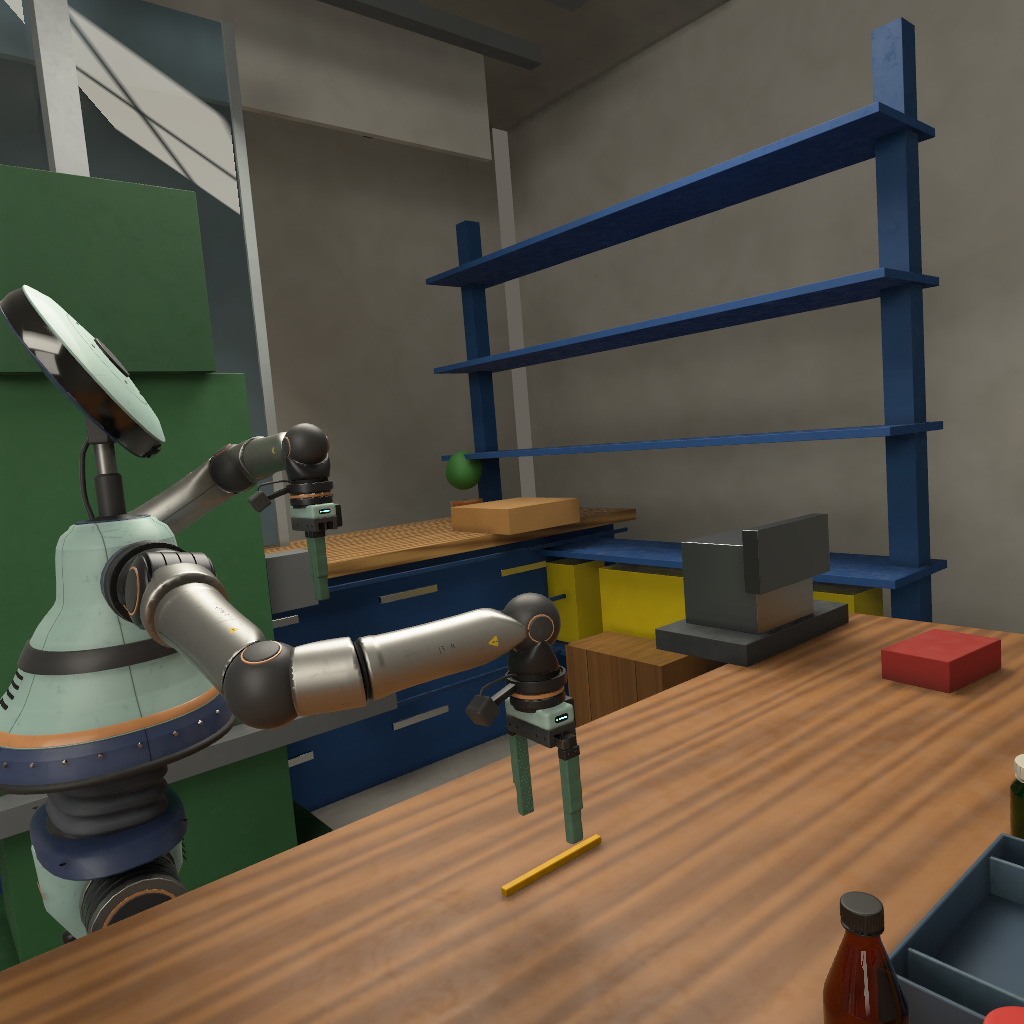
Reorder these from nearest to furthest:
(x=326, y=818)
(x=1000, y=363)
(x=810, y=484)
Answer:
(x=326, y=818) < (x=1000, y=363) < (x=810, y=484)

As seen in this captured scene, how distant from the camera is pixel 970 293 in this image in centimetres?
383.7

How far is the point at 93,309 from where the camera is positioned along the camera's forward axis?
197.3 centimetres

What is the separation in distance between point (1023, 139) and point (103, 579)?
14.232ft

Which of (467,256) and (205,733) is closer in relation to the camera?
(205,733)

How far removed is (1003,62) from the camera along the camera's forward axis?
361.2 cm

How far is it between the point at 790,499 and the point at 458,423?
102.69 inches

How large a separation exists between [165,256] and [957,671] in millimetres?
2145

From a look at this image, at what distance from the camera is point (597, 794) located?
1.111m

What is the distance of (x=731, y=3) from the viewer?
4.637 metres

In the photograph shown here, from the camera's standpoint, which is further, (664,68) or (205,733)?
(664,68)

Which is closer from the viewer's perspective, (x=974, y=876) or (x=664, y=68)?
(x=974, y=876)

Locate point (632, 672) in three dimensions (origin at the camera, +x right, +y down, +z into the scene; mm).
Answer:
(497, 662, 3127)

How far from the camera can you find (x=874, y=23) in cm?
402.8

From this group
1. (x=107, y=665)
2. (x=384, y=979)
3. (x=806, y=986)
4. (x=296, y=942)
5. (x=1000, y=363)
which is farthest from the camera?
(x=1000, y=363)

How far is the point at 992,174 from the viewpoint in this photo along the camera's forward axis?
3.702 metres

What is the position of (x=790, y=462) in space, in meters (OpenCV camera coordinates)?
(1.729, -0.307, 4.708)

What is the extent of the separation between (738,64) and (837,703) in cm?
456.8

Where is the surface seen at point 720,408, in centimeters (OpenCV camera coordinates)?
(138.8, -68.9, 504.9)

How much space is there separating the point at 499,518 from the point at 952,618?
256.8cm

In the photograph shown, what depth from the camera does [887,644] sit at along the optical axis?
5.606ft

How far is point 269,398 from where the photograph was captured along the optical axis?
3648 millimetres

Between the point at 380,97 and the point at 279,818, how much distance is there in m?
4.038
